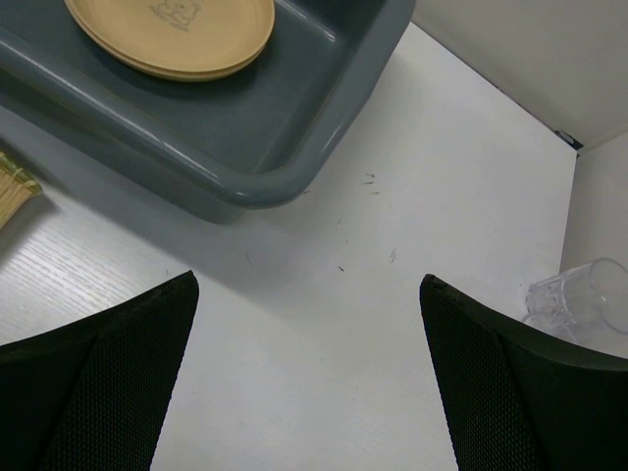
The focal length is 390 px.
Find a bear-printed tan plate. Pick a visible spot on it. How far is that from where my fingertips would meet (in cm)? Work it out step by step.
Where the fingertips would meet: pixel (307, 282), depth ≈ 14.9 cm
Bear-printed tan plate: pixel (180, 39), depth ≈ 39.0 cm
Forward = object depth - fingertip depth = 39.0 - 14.9 = 24.1 cm
Right of the fingertips ≈ -14.0 cm
Down from the fingertips ≈ -21.6 cm
Straight-line distance = sqrt(forward^2 + right^2 + down^2) = sqrt(24.1^2 + (-14.0)^2 + (-21.6)^2) = 35.3 cm
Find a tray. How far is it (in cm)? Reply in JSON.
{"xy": [223, 147], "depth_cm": 38.2}
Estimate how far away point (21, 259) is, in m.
0.292
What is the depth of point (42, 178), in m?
0.315
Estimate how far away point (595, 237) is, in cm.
52.9
